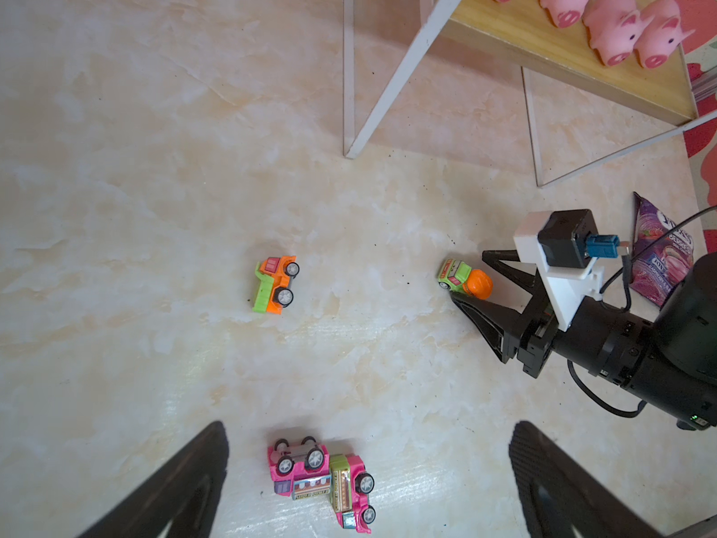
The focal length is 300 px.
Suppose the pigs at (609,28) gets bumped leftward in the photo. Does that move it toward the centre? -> Yes
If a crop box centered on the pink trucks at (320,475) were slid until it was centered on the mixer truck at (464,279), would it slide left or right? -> Right
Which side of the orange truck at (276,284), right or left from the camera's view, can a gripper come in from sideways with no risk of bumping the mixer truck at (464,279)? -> Left
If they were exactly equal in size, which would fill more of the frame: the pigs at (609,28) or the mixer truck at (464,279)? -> The pigs
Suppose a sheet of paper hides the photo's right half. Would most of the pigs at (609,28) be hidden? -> Yes
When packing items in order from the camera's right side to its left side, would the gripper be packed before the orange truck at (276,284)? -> Yes
